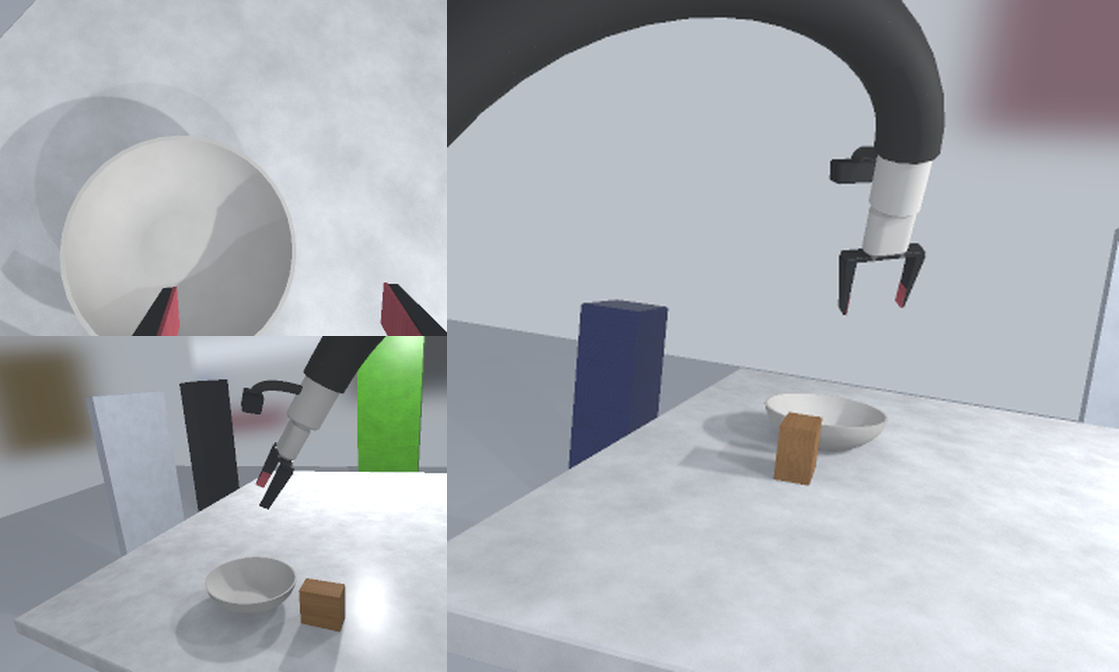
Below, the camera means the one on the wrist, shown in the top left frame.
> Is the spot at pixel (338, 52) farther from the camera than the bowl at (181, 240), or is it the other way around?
The spot at pixel (338, 52) is the more distant one.
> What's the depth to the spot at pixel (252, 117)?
Roughly 34.9 centimeters.
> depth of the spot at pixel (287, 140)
Approximately 34.8 centimeters.
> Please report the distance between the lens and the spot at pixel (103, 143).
About 32.4 centimeters from the camera.
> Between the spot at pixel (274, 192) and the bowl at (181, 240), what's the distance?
Approximately 8.1 centimeters.
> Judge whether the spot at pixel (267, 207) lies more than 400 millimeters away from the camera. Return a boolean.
False
